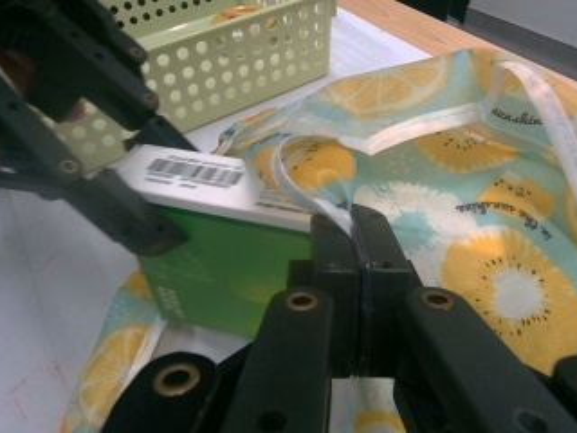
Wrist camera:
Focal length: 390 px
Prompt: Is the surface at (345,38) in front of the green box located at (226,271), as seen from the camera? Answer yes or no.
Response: No

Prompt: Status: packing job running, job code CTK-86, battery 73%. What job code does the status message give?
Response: CTK-86

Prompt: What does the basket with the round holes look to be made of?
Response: It looks like it is made of plastic.

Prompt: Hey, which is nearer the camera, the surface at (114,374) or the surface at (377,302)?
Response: surface at (377,302)

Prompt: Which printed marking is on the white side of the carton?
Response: A barcode

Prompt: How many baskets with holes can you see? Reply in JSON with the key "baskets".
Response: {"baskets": 1}

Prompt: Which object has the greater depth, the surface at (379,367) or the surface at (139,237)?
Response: surface at (139,237)

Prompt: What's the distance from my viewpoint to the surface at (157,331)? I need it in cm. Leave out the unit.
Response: 21.1

